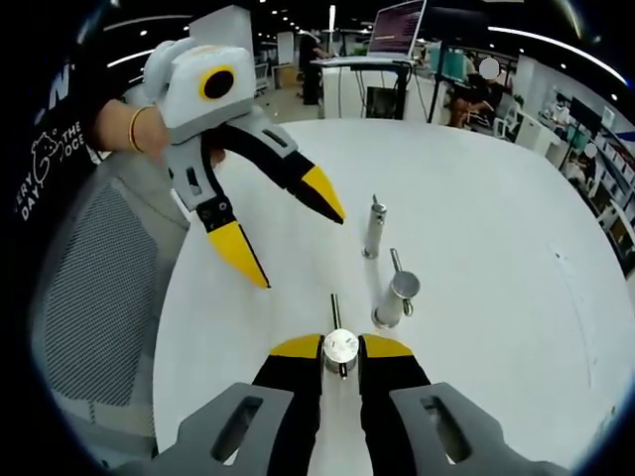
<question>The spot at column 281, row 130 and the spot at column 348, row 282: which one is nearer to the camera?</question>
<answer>The spot at column 281, row 130</answer>
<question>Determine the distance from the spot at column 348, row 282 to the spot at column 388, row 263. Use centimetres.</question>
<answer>4.7 centimetres</answer>
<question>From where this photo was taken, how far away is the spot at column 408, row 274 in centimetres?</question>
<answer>12.9 centimetres</answer>
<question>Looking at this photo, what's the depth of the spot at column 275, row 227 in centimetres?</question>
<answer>24.5 centimetres</answer>
